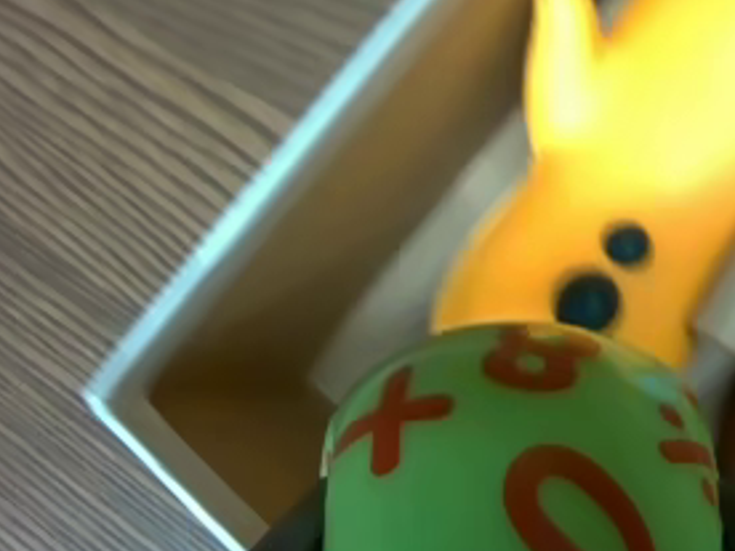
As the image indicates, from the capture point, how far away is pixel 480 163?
0.249 meters

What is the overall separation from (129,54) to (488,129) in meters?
0.122

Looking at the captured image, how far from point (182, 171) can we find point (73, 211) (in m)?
0.037

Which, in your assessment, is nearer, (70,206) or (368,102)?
(368,102)

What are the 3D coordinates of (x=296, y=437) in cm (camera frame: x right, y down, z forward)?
(-1.5, 3.8, 21.6)

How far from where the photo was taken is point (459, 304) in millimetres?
188

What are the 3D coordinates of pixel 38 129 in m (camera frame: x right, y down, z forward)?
(-0.102, -0.047, 0.293)

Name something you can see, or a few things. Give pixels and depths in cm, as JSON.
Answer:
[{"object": "container", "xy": [387, 65], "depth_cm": 15.9}, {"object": "green toy", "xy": [525, 512], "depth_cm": 6.9}]

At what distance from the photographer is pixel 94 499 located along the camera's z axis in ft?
0.909

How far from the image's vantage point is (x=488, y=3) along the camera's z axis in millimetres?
174

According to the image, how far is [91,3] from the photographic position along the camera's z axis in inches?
11.51

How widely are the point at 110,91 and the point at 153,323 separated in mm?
149

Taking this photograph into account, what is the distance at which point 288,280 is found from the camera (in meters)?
0.196

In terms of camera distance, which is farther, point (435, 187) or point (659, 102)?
point (435, 187)

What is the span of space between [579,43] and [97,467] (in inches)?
7.44

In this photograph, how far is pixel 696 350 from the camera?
17.4 centimetres

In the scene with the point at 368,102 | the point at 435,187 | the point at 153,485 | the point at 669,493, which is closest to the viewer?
the point at 669,493

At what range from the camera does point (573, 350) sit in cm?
8.6
